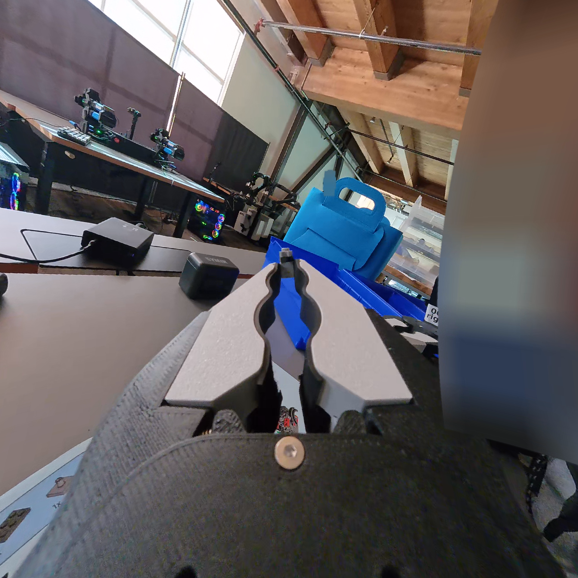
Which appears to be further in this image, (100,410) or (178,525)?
(100,410)

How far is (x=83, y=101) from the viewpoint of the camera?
71.33 inches

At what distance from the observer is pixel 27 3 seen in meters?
1.97

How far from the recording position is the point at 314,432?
248mm

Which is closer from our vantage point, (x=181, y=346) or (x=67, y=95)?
(x=181, y=346)

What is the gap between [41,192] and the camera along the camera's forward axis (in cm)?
158.5

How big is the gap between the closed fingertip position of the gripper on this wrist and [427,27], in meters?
4.38

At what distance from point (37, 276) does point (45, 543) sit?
0.32 m

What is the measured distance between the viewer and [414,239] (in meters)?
1.75

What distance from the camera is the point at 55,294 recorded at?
250 mm

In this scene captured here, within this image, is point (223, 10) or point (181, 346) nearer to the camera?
point (181, 346)

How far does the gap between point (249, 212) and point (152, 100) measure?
7.002ft

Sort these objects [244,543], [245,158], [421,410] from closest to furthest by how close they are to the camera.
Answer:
1. [244,543]
2. [421,410]
3. [245,158]

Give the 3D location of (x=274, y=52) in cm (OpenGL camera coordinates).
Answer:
(-23.4, 387.3, -396.7)

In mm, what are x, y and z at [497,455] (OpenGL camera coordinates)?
(330, -263, -384)

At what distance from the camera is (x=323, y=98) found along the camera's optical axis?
13.814 feet

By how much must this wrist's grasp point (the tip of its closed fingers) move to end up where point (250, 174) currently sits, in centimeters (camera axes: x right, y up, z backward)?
(-74.9, 219.6, -454.3)

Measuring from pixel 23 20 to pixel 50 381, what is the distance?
11.593 ft

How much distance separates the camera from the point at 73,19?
2189mm

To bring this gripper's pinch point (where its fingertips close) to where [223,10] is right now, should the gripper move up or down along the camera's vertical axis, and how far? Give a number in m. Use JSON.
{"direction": "up", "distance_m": 3.688}

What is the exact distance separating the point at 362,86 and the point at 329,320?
16.246 ft

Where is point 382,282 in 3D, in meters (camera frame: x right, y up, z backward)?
(1.216, 0.081, -3.166)

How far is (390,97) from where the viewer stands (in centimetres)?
355.7

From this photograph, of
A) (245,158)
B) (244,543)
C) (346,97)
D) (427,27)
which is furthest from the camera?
(245,158)

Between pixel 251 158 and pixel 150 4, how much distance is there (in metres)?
2.15

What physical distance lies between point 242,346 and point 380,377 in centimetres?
4.4

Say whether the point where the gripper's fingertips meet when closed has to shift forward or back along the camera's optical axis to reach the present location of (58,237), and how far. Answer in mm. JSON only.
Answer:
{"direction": "forward", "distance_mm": 189}
